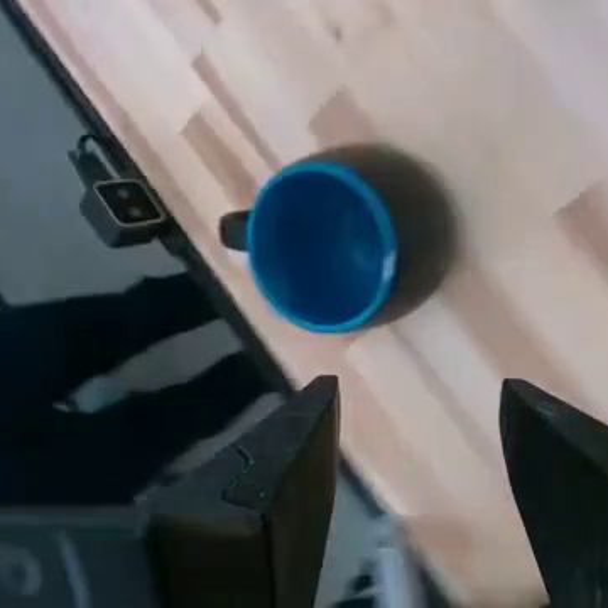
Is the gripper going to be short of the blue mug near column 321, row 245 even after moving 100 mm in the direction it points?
yes

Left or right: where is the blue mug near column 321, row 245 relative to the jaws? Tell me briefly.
Looks like left.

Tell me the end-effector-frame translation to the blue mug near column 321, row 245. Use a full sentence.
You'd move 42 mm to the left, 30 mm down and 239 mm forward.

